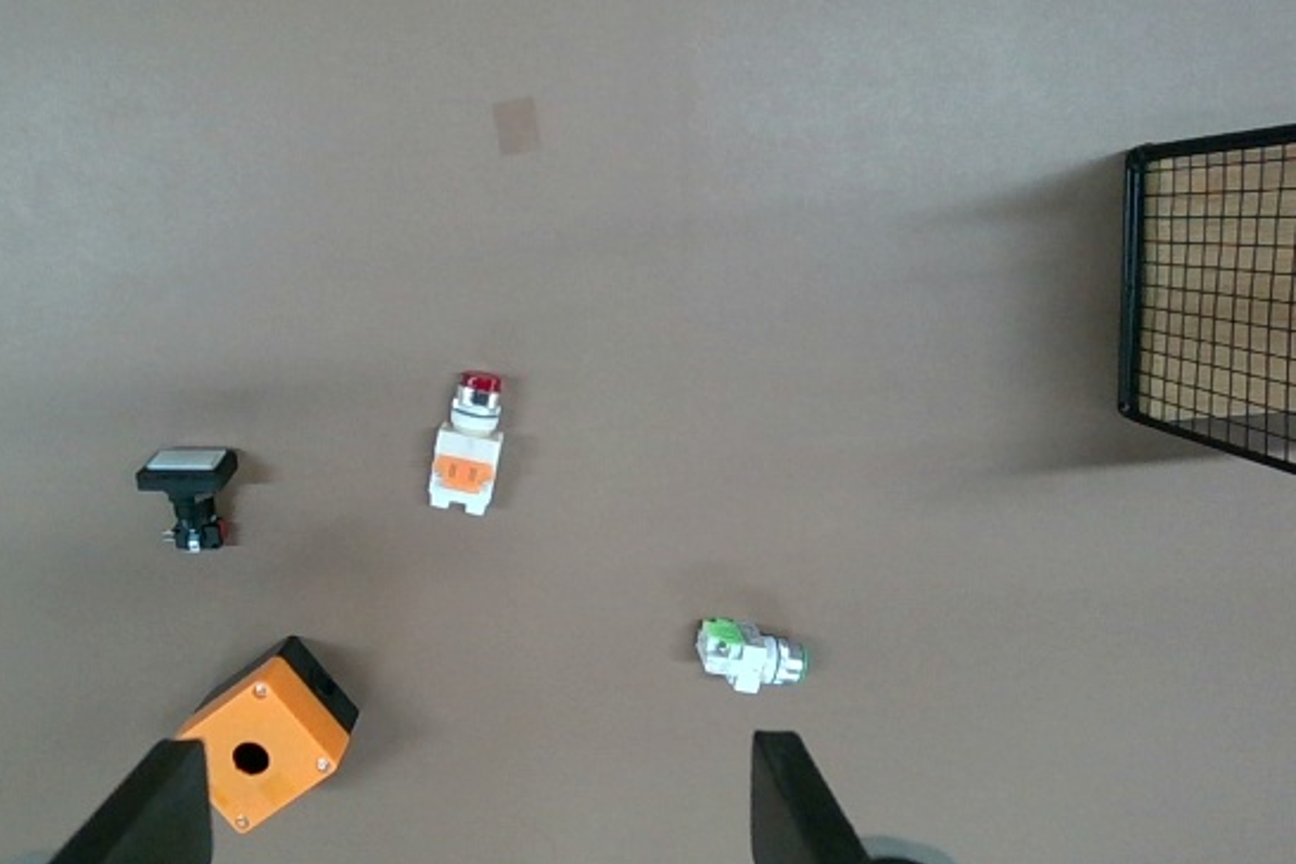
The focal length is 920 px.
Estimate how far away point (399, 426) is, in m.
0.559
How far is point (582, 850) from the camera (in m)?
0.615
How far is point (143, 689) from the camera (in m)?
0.599
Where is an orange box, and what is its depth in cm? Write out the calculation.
Pixel: (276, 729)
Endpoints: (227, 684), (309, 786)
Apparent span = sqrt((309 - 227)^2 + (786 - 684)^2) = 131 px
Actual span: about 7.7 cm
Depth = focal length * actual span / apparent span = 920 * 7.7 / 131 = 54.1 cm
